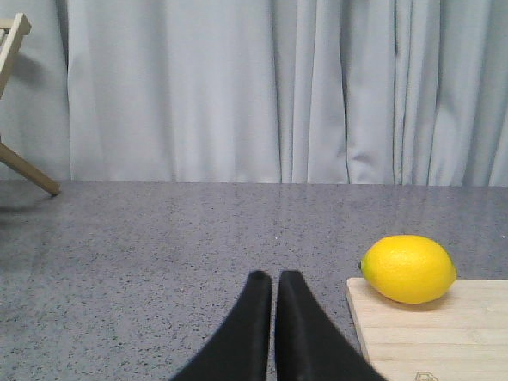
Query: Measured only along the gripper's pointing direction, how far away from the fingertips is the lemon?
Result: 25cm
Query: Which way is the lemon from the fingertips, left or right, and how far?
Result: right 13cm
